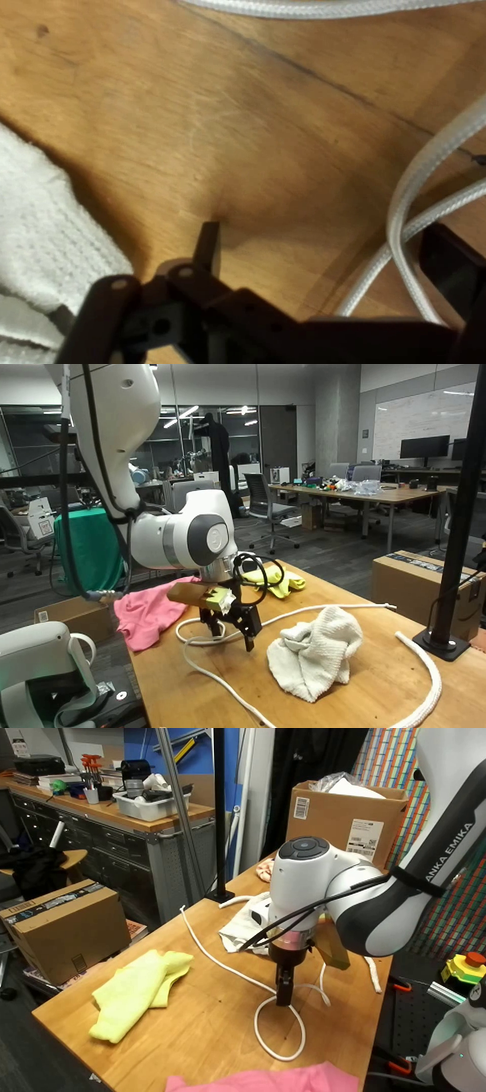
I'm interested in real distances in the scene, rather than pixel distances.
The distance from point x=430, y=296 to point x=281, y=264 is 3 in.
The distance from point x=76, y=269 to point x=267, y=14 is 5 in.
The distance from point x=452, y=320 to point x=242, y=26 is 6 in.
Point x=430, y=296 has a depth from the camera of 6 in.
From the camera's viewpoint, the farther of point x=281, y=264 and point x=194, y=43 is point x=281, y=264.
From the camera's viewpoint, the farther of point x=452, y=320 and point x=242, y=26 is point x=452, y=320.
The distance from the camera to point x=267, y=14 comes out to 5 in.
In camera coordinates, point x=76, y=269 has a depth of 6 in.
